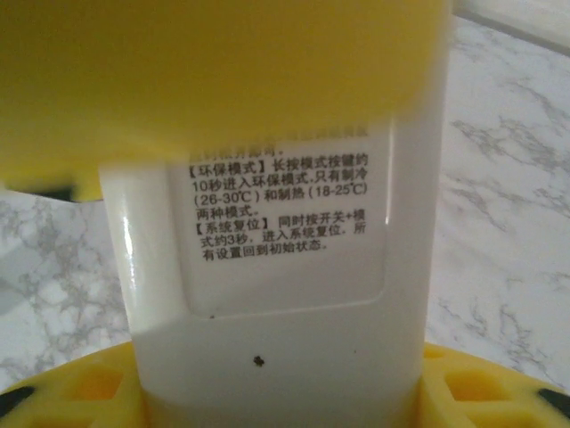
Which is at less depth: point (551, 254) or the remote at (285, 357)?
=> remote at (285, 357)
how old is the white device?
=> Can't tell from the photo.
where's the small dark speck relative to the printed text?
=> It's below the text, on the lower part of the white casing.
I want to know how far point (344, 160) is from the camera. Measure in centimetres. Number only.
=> 5.5
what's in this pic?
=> A close-up of the back of a white plastic device with Chinese instructions printed on it, with yellow gripper parts around it and a grey-veined marble-pattern surface behind.
